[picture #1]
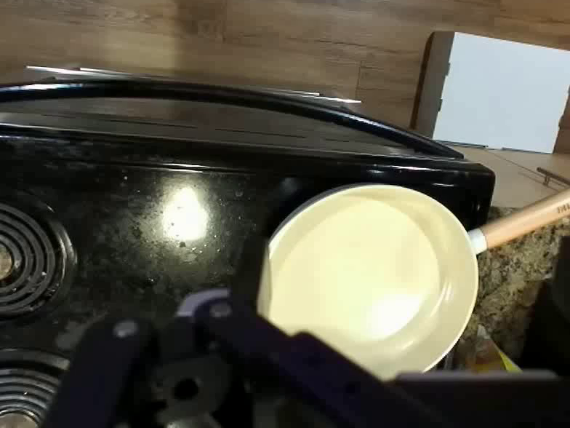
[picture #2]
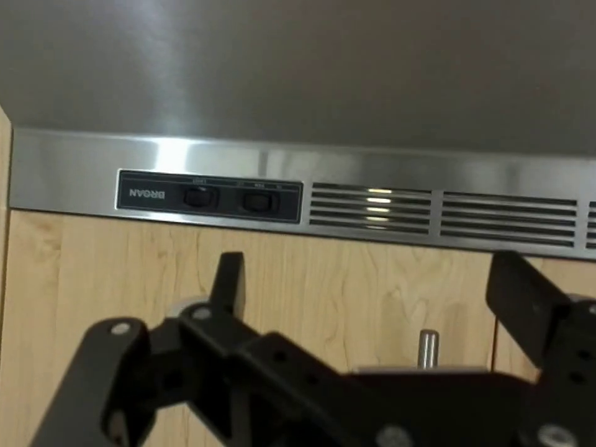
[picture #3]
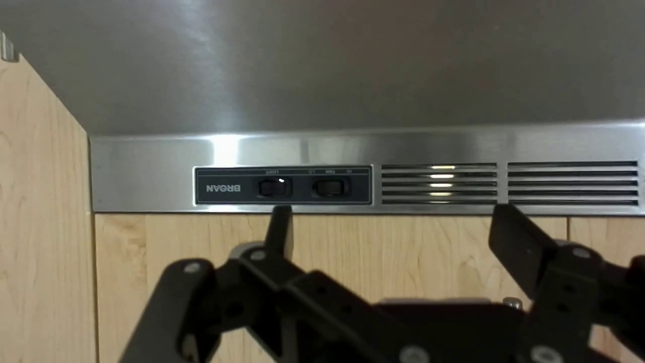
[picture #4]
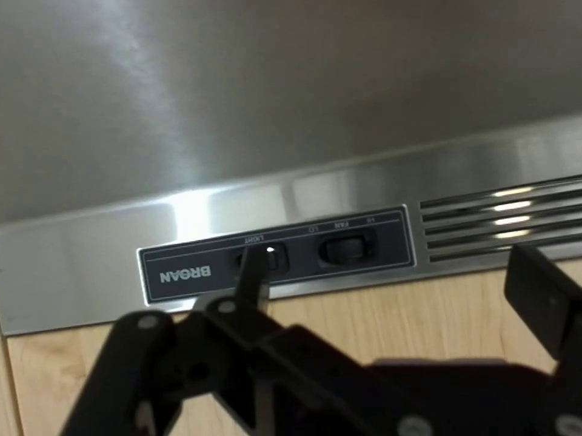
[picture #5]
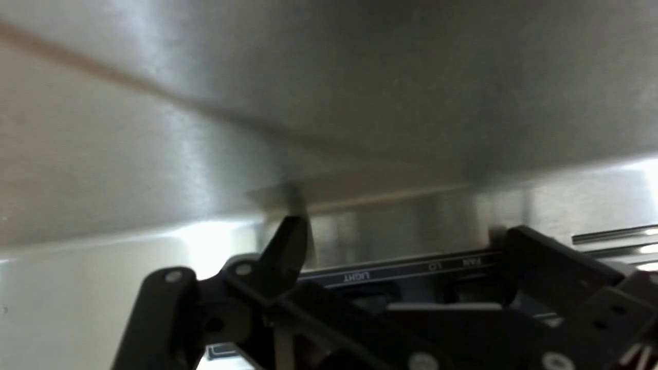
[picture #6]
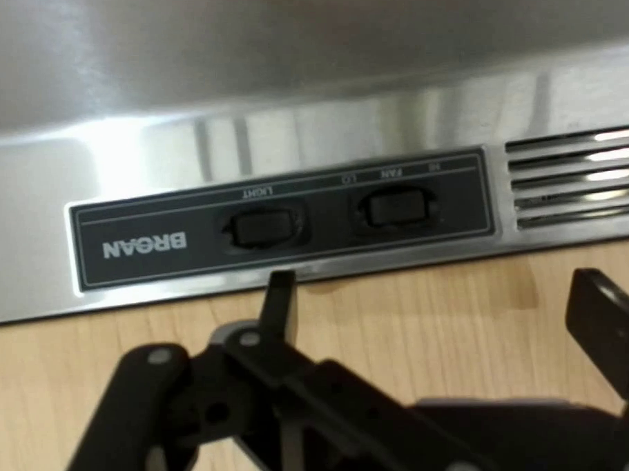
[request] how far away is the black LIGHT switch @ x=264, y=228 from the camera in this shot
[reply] 6.8 inches.
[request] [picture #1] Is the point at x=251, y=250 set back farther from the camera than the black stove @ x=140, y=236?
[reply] No.
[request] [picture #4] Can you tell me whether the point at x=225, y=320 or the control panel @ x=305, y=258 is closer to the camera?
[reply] The point at x=225, y=320.
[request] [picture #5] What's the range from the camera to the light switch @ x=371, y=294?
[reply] 6.0 inches.
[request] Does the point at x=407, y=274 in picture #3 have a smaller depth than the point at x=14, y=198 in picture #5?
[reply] No.
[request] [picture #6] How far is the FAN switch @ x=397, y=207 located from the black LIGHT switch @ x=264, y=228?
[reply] 1.8 inches.
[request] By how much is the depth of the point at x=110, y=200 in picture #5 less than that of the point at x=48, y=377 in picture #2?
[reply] 8.9 inches.
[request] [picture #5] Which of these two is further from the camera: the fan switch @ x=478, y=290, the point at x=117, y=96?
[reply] The fan switch @ x=478, y=290.
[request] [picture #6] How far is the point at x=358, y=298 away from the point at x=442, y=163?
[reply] 2.1 inches.
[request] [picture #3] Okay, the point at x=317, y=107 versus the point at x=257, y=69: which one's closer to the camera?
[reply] The point at x=257, y=69.
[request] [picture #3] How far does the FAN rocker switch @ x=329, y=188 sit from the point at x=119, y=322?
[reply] 8.7 inches.
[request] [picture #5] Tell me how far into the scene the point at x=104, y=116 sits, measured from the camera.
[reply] 3.7 inches.
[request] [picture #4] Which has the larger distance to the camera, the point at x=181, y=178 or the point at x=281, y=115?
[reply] The point at x=181, y=178.
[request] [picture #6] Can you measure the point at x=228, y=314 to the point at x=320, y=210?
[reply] 1.9 inches.
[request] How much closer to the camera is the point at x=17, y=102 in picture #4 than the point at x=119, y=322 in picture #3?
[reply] 6.3 inches.
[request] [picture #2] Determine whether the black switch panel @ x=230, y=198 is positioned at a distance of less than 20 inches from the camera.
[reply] Yes.
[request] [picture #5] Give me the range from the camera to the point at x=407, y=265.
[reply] 6.0 inches.
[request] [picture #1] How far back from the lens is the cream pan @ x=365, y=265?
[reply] 28.2 inches.
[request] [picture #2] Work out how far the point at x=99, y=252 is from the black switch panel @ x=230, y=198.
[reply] 4.6 inches.
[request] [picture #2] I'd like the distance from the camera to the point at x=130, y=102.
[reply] 11.9 inches.
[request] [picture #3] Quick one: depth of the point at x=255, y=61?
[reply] 8.2 inches.
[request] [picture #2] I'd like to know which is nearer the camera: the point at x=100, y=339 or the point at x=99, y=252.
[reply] The point at x=100, y=339.
